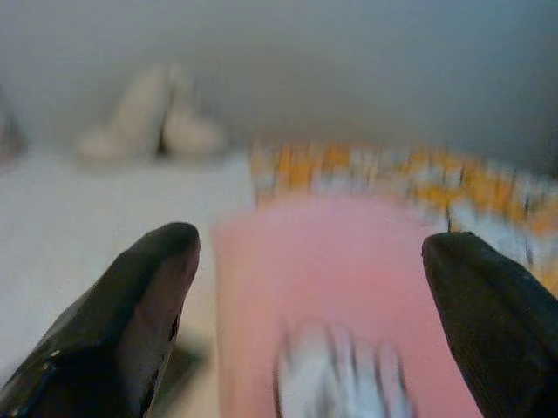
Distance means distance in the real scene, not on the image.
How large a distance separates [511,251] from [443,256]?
0.554 meters

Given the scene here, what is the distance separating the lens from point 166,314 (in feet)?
0.262

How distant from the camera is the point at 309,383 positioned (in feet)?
0.599

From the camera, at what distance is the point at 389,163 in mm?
1026

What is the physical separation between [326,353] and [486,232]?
1.745 ft

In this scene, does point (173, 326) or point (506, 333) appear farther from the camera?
point (173, 326)

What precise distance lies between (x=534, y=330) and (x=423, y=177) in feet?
3.007

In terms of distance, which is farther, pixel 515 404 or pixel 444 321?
pixel 444 321

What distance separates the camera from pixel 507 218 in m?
0.667

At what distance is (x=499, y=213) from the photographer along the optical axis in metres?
0.691

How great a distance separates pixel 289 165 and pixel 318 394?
2.830 feet

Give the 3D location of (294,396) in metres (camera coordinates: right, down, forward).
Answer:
(0.006, 0.094, 0.179)

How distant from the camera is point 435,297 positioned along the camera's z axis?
0.097 metres

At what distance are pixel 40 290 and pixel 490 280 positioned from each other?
0.564 meters

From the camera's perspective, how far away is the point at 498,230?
0.619 meters

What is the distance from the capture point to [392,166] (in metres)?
0.997

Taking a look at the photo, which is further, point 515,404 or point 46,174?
point 46,174

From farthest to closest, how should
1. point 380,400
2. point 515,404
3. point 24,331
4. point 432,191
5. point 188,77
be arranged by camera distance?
point 188,77 > point 432,191 > point 24,331 > point 380,400 > point 515,404

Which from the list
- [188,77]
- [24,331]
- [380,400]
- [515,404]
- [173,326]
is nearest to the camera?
[515,404]

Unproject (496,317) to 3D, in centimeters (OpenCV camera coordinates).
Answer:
(4.1, 2.1, 6.9)

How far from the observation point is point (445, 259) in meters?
0.090

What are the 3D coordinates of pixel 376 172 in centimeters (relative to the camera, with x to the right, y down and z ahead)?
(25.0, -10.0, 94.8)

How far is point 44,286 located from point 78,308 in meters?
0.529
